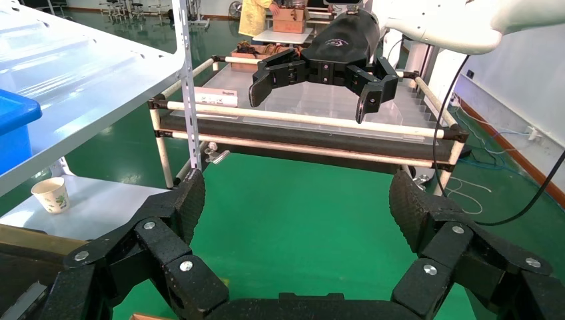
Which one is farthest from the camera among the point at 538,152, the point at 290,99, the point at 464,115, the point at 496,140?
the point at 464,115

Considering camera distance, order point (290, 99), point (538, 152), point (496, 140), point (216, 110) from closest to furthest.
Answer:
point (216, 110) < point (290, 99) < point (538, 152) < point (496, 140)

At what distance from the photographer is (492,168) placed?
2.149m

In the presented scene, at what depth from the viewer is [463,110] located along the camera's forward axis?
9.630ft

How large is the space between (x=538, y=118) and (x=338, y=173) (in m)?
2.053

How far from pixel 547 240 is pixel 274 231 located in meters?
1.810

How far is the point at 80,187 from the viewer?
88.5 centimetres

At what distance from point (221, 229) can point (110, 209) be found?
1.368 ft

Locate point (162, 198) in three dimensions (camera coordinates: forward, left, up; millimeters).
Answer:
(125, 52, -15)

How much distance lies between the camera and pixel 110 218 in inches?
31.06

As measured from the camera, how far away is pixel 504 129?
7.618 ft

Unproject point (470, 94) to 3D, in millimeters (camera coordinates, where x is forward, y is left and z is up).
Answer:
(2829, -1838, 681)

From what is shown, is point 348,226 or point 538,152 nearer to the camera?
point 348,226

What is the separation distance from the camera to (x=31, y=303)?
0.538 metres

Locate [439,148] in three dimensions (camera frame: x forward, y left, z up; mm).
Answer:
(860, -466, 45)

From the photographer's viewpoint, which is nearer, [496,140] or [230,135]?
[230,135]

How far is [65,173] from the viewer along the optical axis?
0.925 metres

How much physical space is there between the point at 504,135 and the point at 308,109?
206.8cm

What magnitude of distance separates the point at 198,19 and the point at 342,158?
4664 millimetres

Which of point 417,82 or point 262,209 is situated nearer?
point 262,209

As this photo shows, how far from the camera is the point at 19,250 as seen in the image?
2.141ft

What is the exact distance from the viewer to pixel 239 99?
117.1 cm

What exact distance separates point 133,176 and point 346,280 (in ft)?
5.958
